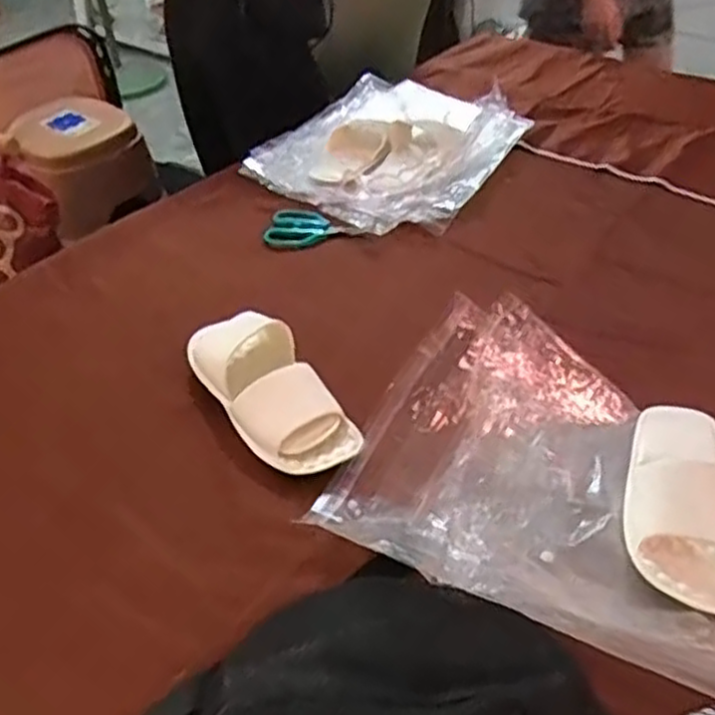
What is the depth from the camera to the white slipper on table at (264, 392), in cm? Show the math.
Edge pixels: (222, 320), (324, 471)
Real size across the view ≈ 19.0 cm
Apparent size = √((324 - 222)² + (471 - 320)²) = 182 px
Focal length ≈ 760 px
Depth = focal length × real size / apparent size = 760 × 19.0 / 182 = 79.3 cm
